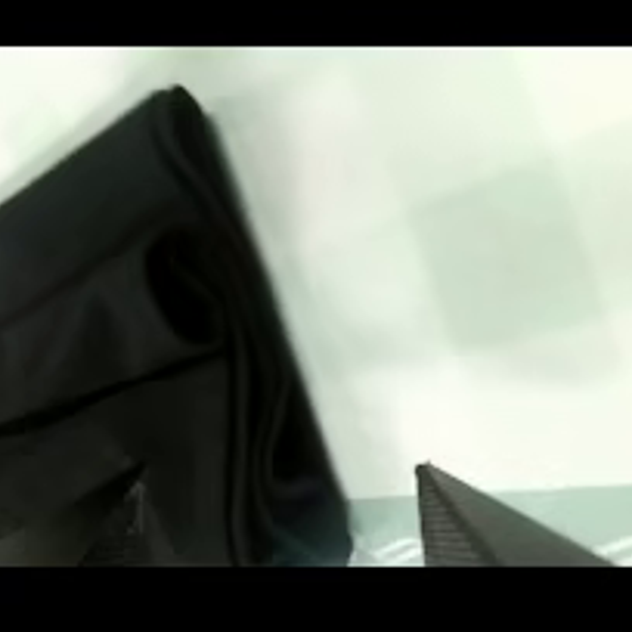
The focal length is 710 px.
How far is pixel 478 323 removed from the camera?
0.649 ft

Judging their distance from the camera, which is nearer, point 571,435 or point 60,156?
point 571,435

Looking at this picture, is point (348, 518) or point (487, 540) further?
point (348, 518)

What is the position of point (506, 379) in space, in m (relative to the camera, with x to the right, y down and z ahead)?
(0.052, 0.018, 0.198)

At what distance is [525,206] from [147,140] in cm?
11.9

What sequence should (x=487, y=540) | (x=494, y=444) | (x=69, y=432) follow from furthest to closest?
(x=69, y=432) > (x=494, y=444) > (x=487, y=540)

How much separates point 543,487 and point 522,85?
0.353 feet

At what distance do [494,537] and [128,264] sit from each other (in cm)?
15.4

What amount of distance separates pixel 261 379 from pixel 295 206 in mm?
60

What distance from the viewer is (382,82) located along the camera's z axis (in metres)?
0.192

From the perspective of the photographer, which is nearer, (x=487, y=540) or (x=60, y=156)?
(x=487, y=540)

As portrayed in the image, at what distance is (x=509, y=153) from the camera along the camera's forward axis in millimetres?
179

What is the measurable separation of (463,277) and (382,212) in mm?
29

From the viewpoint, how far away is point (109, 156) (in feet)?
0.781

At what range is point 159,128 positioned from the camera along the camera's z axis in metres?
0.225

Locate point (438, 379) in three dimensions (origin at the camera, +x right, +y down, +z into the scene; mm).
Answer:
(36, 19, 211)

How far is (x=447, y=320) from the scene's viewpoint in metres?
0.204

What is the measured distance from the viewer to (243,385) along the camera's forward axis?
239 millimetres

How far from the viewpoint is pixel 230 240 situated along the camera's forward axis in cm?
23.0

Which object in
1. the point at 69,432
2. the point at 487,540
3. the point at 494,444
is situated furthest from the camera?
the point at 69,432

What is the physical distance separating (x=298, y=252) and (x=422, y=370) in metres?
0.054

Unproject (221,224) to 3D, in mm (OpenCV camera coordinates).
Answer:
(-30, -29, 229)

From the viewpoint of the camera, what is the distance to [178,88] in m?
0.226
